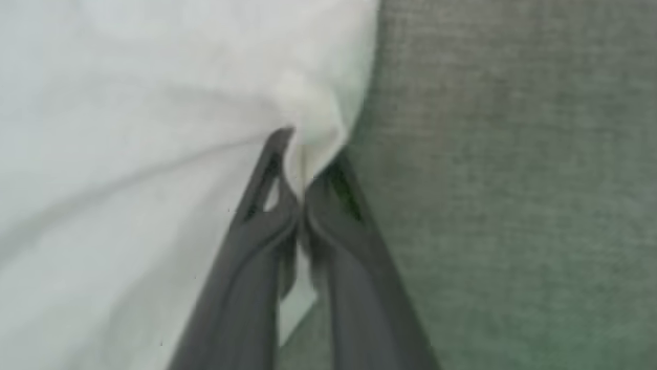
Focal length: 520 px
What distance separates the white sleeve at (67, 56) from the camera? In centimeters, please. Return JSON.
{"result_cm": 9.9}
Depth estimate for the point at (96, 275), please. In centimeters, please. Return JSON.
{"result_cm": 10.6}
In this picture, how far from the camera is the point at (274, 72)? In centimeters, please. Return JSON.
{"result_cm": 9.5}
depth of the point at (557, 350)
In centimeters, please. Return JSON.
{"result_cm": 9.7}
